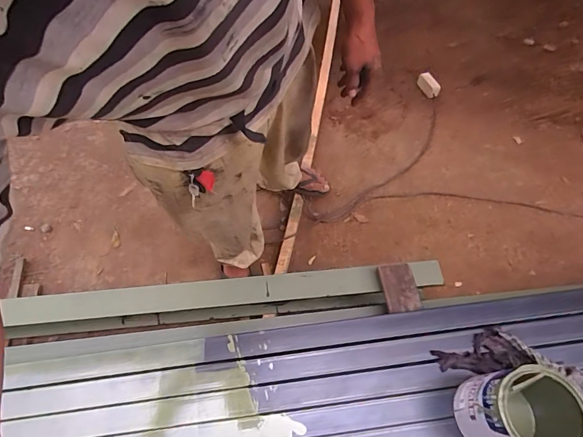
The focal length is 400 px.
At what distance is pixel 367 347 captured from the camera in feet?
3.287

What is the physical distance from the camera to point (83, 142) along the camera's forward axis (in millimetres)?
1549

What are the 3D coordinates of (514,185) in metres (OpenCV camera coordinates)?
(0.841, -0.123, 1.594)

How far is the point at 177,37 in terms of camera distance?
0.963 ft

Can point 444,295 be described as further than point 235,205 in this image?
Yes

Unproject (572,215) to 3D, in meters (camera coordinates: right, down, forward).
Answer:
(1.004, -0.012, 1.527)

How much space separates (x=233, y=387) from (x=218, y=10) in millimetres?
838

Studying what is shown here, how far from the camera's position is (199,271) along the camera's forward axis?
4.519 feet

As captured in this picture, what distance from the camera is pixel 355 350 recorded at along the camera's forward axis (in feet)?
3.263

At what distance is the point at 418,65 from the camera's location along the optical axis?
75.64 inches

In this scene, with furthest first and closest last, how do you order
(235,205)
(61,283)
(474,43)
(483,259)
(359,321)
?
(474,43)
(483,259)
(61,283)
(359,321)
(235,205)

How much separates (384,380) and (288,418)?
24.5cm

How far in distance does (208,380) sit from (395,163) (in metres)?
1.092

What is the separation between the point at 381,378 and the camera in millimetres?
969

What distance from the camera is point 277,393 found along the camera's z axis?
3.050 ft

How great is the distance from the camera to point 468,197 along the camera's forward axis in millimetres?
1568

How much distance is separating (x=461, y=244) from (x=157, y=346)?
1069 millimetres

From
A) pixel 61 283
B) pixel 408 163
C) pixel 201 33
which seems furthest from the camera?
pixel 408 163

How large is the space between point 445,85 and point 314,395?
4.811 feet

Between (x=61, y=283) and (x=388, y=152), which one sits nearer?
(x=61, y=283)

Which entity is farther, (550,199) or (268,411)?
(550,199)

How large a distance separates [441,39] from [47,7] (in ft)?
6.967

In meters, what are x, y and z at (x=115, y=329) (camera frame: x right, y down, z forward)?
(-0.525, 0.331, 1.146)
